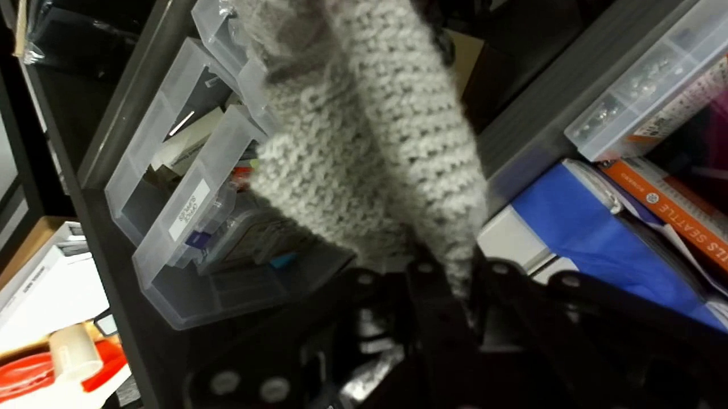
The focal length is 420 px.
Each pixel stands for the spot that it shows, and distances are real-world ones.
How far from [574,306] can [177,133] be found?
0.578 meters

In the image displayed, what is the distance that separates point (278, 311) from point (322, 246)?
12.5 cm

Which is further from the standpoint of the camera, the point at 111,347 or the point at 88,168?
the point at 111,347

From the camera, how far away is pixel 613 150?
25.5 centimetres

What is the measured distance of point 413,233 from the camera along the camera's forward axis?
14.6 cm

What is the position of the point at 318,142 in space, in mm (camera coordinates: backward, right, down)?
(-146, -16, -22)

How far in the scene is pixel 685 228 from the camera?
0.964 feet

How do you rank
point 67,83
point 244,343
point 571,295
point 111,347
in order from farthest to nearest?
point 111,347
point 67,83
point 571,295
point 244,343

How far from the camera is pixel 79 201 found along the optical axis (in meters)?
0.569

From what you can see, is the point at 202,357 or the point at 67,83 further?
the point at 67,83

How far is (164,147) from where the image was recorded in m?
0.578

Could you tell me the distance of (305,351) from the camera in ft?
0.302

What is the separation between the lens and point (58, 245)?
0.742 metres

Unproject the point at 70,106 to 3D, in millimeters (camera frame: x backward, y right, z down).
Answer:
(-668, -471, -157)

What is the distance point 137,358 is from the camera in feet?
1.561

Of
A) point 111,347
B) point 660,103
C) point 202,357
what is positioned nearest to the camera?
point 660,103

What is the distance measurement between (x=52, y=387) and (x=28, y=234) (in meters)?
0.658

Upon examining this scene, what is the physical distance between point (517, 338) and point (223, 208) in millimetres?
409

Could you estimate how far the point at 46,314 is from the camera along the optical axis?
86.8 cm

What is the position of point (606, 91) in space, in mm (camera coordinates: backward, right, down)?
(-228, 132, -62)

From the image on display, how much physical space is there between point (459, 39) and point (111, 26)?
2.010 ft

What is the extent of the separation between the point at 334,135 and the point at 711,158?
0.379m

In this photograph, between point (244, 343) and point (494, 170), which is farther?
point (494, 170)
